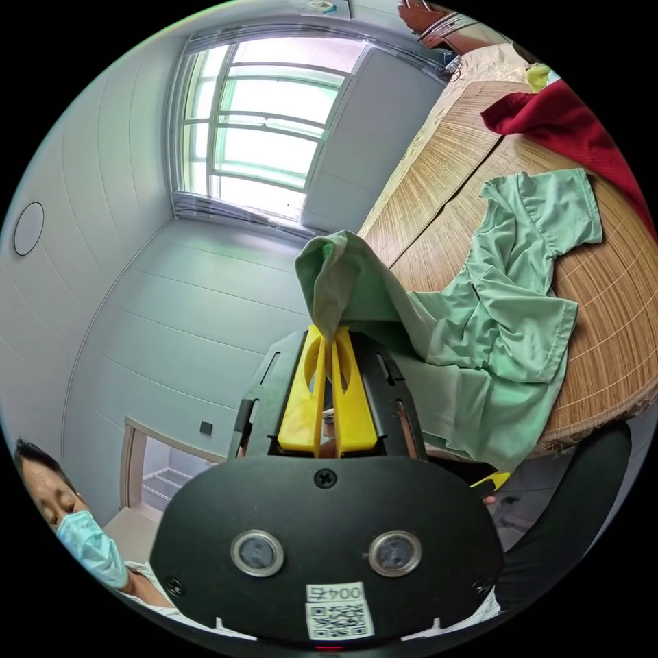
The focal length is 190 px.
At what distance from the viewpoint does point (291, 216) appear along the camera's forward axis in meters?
3.03

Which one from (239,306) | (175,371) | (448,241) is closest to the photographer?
(448,241)

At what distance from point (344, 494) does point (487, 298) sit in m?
0.59

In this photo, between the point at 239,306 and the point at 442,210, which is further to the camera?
the point at 239,306

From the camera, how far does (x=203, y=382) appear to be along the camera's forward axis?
1953 mm

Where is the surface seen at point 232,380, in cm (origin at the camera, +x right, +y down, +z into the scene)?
(-118.2, 55.3, 210.6)

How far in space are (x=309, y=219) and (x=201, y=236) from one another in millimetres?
1955

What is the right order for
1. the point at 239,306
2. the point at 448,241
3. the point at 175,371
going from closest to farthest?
the point at 448,241
the point at 175,371
the point at 239,306

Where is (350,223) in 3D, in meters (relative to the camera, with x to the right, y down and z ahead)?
(0.348, -1.836, 2.853)

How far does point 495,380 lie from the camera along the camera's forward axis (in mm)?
348

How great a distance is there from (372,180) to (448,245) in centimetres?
242.3

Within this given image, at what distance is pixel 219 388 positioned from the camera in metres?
2.00

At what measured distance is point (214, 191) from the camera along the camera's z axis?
2.55 metres

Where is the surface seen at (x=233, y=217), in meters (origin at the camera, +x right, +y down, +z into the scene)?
(-1.708, -2.066, 2.783)

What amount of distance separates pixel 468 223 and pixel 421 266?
292mm

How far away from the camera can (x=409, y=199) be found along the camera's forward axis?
40.00 inches

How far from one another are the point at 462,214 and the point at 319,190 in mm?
2644

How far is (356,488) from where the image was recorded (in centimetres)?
4.4

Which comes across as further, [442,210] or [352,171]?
[352,171]

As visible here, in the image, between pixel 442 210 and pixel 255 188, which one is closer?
pixel 442 210

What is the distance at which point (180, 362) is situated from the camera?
191.6cm

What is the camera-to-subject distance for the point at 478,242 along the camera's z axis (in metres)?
0.46

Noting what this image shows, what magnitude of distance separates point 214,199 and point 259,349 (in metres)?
2.79
